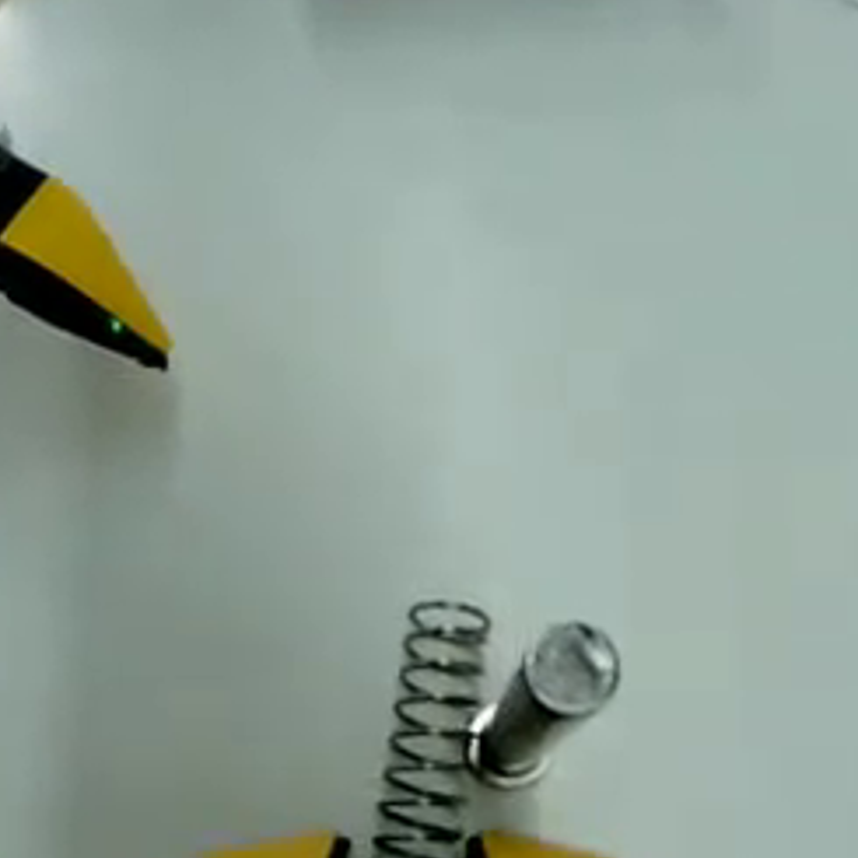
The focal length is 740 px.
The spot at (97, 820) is 0 millimetres above the table.
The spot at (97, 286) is 31 millimetres above the table.
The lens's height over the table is 140 millimetres.
